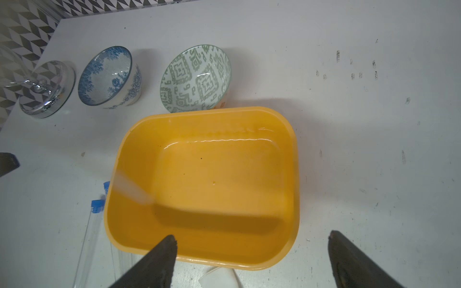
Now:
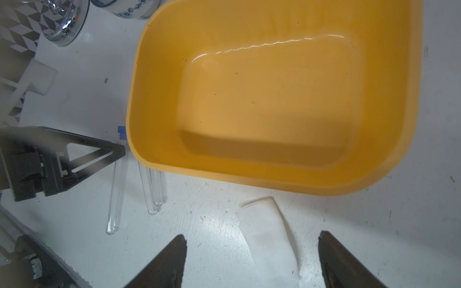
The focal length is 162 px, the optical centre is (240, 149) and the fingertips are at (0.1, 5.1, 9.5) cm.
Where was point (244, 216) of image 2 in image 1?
[207, 281]
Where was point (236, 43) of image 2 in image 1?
[201, 137]
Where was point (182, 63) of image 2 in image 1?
[157, 148]
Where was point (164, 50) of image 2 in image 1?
[142, 144]
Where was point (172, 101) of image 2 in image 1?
[147, 180]
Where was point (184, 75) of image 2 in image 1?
[158, 157]
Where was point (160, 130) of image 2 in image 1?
[134, 209]
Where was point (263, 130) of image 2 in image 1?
[221, 204]
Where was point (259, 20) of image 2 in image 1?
[215, 129]
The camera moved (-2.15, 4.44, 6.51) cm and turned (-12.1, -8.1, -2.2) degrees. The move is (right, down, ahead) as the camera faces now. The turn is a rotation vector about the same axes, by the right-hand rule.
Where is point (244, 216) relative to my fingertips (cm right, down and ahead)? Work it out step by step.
Same point in image 1: (207, 281)
Lens distortion: small
With the camera's turn undone = (207, 281) rotated by (12.1, 8.1, 2.2) degrees = (229, 229)
Parallax in x = 229 − 244 = -15 px
Pixels from centre = 229 − 240 = -11 px
Depth = (focal length × move right − pixels from centre × move ahead) ÷ parallax = (162 × (-2.15) − (-11) × 6.51) ÷ (-15) = (-348.3 − (-71.61)) ÷ (-15) = -276.69 ÷ (-15) = 18.4 cm
Right of the camera ≈ 0.4 cm
Down from the camera ≈ 7.0 cm
From the fingertips = (right, down, depth) − fingertips = (0.4, 7.0, 18.4) − (0.1, 5.1, 9.5) = (0.3, 1.9, 8.9) cm
Between the fingers? no
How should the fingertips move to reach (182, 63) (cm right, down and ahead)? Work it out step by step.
Same point in image 1: (157, 148)
Lens distortion: small, but non-square pixels can throw off triangulation
Depth ≈ 21.3 cm
Right of the camera ≈ -7.8 cm
Down from the camera ≈ -10.7 cm
From the fingertips = (right, down, depth) − fingertips = (-7.8, -10.7, 21.3) − (0.1, 5.1, 9.5) = (-7.9, -15.8, 11.8) cm
Between the fingers? no
